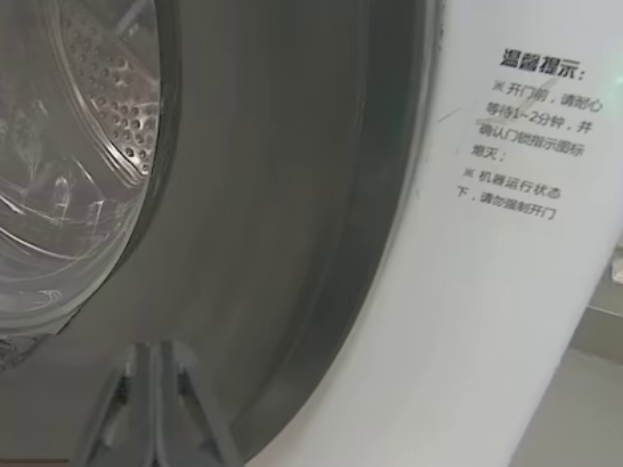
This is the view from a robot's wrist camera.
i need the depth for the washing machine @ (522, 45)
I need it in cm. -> 20.9 cm
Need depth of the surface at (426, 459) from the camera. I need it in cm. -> 26.7 cm
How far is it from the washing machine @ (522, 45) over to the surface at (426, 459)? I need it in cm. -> 15.2 cm
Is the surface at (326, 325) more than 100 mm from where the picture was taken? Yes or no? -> yes
